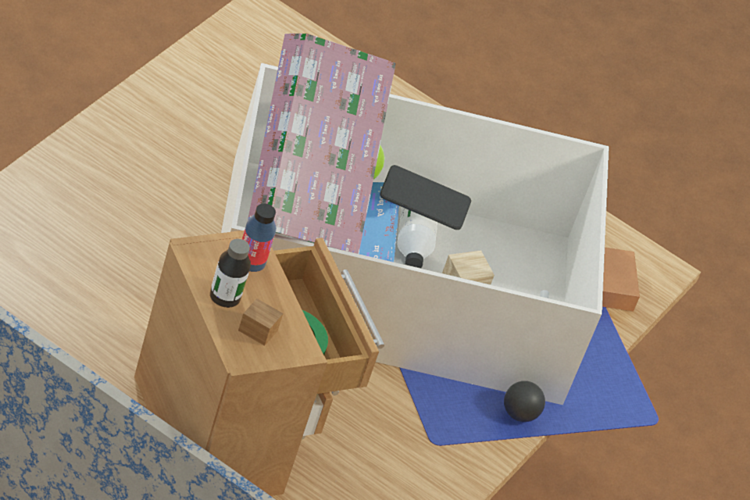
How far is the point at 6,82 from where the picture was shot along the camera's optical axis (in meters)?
5.76

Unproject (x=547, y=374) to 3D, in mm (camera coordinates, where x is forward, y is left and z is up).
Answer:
(4535, -278, -201)

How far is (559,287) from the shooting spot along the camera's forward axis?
477.0 centimetres

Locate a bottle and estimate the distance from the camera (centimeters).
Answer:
[260,235], 414.3 centimeters

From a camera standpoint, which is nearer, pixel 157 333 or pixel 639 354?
pixel 157 333

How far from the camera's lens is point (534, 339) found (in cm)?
448.2

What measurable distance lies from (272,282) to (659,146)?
208.2cm

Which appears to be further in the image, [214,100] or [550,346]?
[214,100]

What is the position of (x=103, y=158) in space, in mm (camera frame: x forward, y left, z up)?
(4736, 458, 155)

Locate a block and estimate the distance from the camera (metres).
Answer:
(260, 322), 4.074 metres

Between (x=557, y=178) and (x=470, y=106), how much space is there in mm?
1298

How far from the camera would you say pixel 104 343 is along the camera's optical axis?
4442mm

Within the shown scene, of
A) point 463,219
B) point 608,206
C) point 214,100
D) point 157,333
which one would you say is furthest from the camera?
point 608,206

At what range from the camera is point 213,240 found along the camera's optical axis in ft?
13.85

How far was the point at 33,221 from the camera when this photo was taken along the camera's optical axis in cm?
459.3

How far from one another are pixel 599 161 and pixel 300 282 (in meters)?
0.66

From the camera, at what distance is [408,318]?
4.47m

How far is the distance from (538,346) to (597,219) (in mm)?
263

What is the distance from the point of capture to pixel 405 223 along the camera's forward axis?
4714 millimetres
